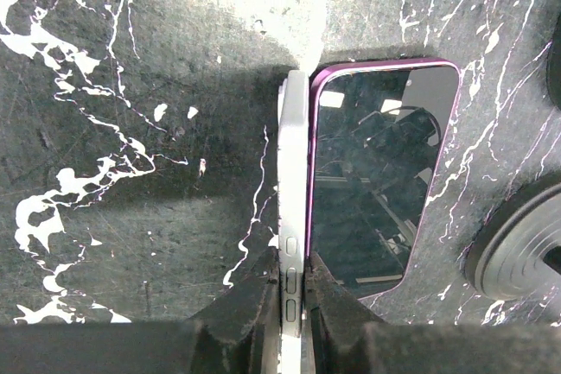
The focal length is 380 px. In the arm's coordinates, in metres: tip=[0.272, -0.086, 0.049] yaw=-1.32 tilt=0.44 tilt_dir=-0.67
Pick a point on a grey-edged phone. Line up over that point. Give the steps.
Grey-edged phone: at (293, 199)
Going straight down, the gripper lands at: (263, 203)
Error right in the picture: about -0.009 m, after correcting for the viewing angle (in raw pixels, the point is right of the landing spot)
Error up in the picture: about 0.048 m
Picture right, in the arm's axes = (cos(yaw), sin(yaw)) = (cos(-1.32), sin(-1.32)) = (0.248, -0.969)
Picture up, in the arm's axes = (-sin(yaw), cos(yaw)) = (0.969, 0.248)
Move = error right * picture right + error up * picture up = -0.009 * (0.248, -0.969) + 0.048 * (0.969, 0.248) = (0.044, 0.021) m
New position = tip + move = (0.272, -0.086) + (0.044, 0.021) = (0.316, -0.065) m
Distance to move = sqrt(0.044^2 + 0.021^2) = 0.049 m
Lined up to begin with (within 0.02 m)? 0.049 >= 0.02, so no
